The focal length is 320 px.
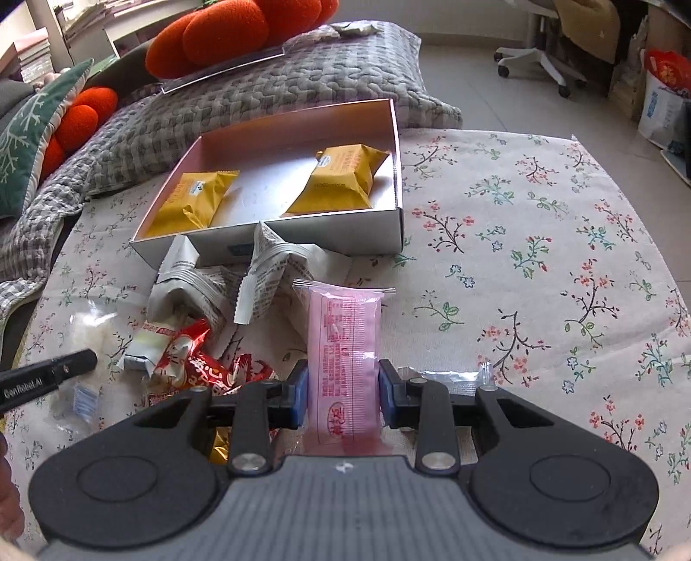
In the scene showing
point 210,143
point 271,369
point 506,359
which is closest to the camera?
point 506,359

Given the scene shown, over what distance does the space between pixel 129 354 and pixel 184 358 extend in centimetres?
7.2

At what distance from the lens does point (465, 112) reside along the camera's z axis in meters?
1.007

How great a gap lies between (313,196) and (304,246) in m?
0.059

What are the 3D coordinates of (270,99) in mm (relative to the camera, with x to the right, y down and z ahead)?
(-94, -249, 351)

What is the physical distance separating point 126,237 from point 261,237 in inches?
9.98

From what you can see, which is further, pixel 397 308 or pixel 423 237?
pixel 423 237

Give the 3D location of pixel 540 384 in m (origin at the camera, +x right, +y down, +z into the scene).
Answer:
(0.127, 0.059, 0.174)

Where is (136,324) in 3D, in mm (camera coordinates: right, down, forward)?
(-198, 30, 260)

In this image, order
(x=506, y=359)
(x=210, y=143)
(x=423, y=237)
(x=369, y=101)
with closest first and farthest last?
1. (x=506, y=359)
2. (x=423, y=237)
3. (x=369, y=101)
4. (x=210, y=143)

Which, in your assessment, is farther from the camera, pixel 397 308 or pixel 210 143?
pixel 210 143

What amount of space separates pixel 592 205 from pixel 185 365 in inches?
15.33

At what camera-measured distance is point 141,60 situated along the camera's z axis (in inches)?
20.50

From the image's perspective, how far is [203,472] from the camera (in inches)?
1.97

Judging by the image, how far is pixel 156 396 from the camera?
0.632ft

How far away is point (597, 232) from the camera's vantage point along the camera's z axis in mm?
231

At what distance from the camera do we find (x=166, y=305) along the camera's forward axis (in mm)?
207

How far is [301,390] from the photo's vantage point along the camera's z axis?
108mm

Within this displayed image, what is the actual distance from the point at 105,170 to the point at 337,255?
1.470ft

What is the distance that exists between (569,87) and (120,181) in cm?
185.6

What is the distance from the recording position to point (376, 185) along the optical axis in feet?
0.972

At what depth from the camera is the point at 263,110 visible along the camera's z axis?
354 millimetres

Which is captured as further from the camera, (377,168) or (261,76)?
(261,76)
